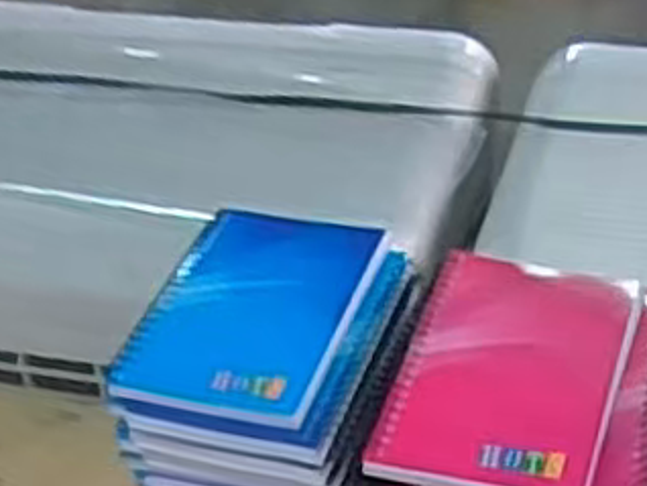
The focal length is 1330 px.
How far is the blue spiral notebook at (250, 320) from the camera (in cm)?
55.7
